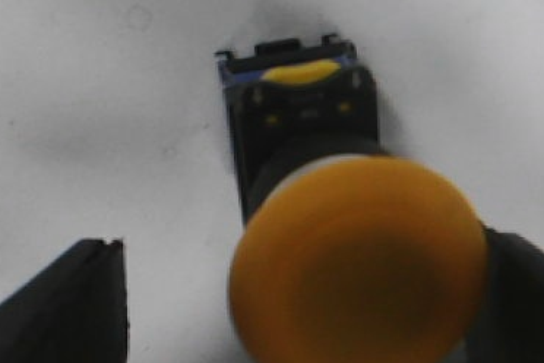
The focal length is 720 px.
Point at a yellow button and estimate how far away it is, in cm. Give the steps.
Location: (357, 277)
Edges: (247, 347), (470, 206)
Span in pixels = sqrt((470 - 247)^2 + (347 - 206)^2) = 264 px
Real span: about 3.8 cm
Distance = focal length * real span / span in pixels = 720 * 3.8 / 264 = 10.4 cm
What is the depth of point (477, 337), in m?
0.120
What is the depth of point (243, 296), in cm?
10.0
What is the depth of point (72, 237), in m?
0.176
